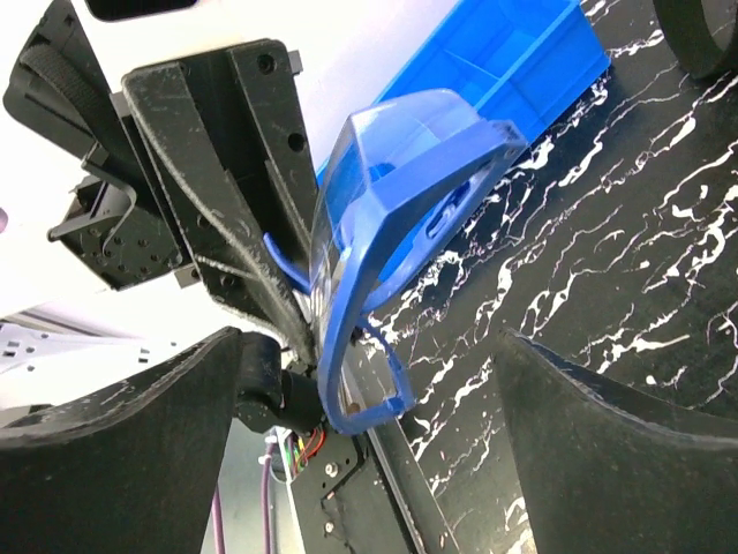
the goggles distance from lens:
91mm
